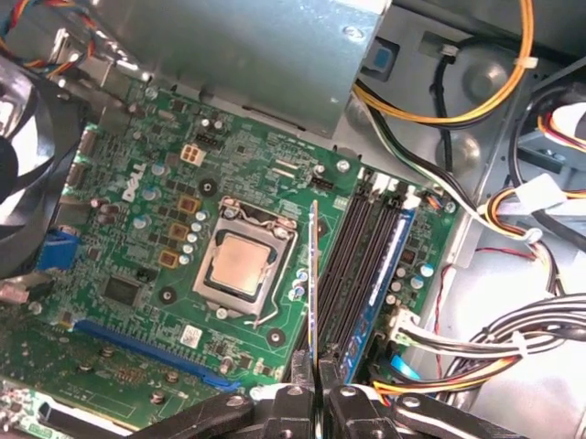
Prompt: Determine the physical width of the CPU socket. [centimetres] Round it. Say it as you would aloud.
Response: five centimetres

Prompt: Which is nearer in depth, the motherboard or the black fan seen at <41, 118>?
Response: the black fan

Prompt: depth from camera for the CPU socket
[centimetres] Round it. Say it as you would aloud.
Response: twenty-three centimetres

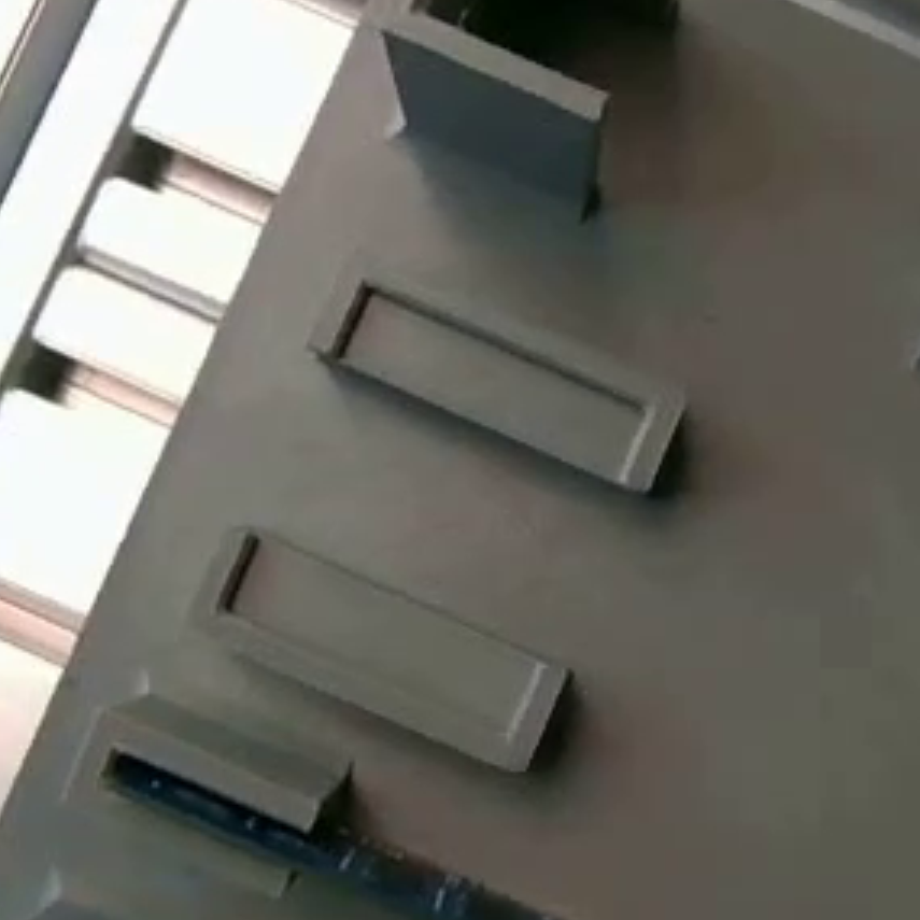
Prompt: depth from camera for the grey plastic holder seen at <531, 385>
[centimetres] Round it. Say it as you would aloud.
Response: twenty centimetres

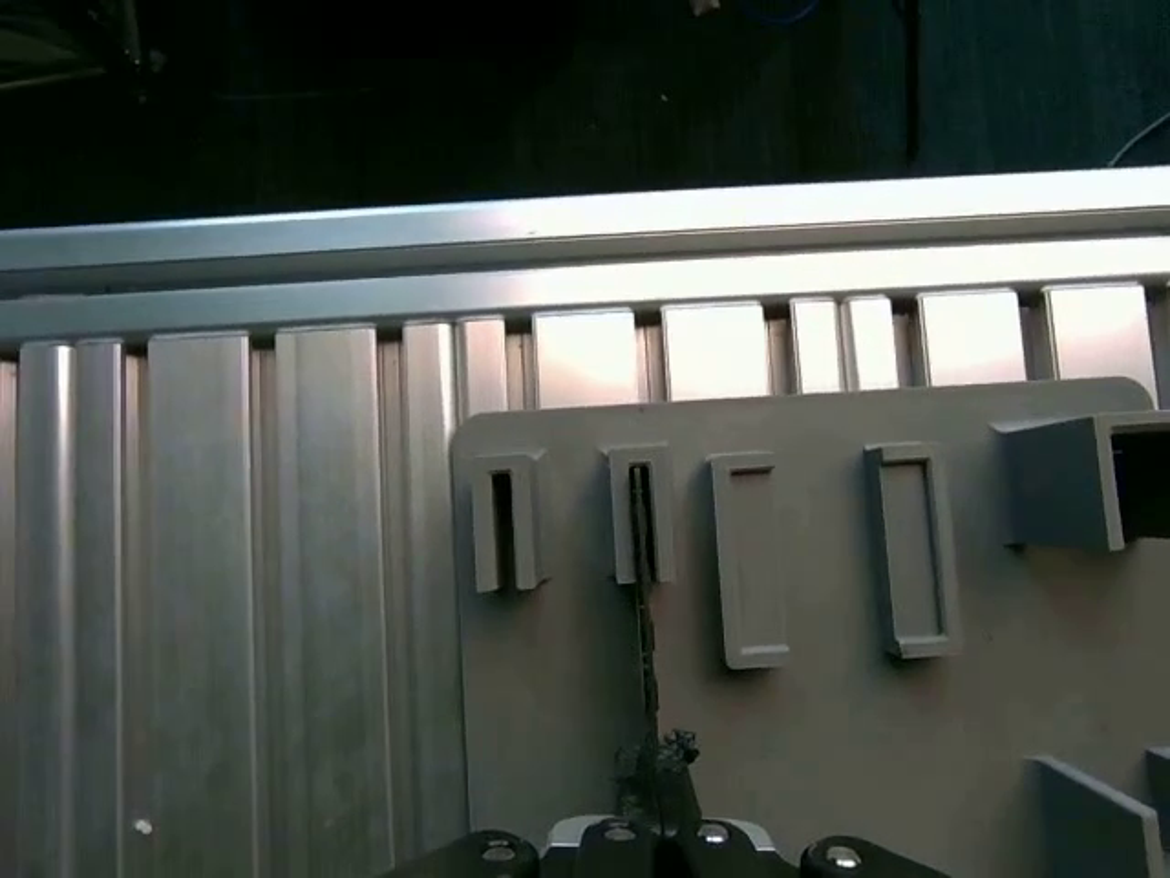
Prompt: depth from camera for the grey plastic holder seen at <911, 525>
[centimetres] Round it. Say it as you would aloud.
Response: twenty centimetres

